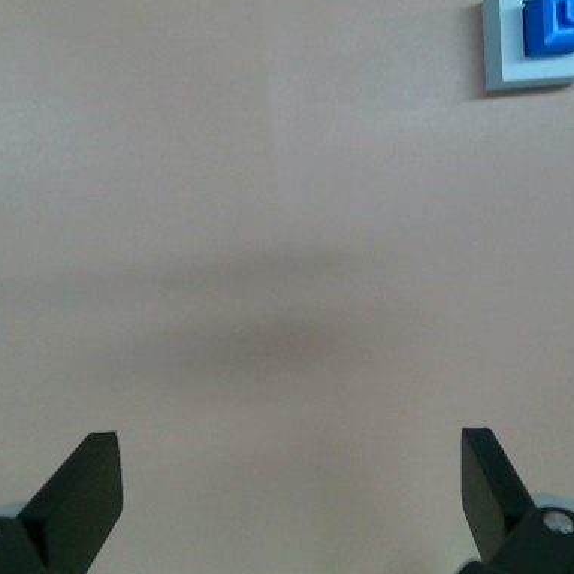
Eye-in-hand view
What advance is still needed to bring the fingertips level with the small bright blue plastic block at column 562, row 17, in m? 0.344 m
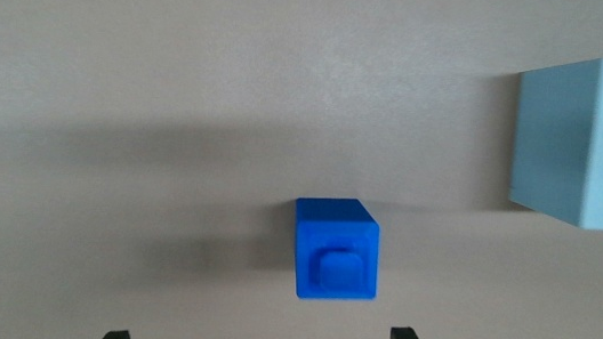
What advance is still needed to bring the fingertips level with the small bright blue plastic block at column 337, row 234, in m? 0.092 m
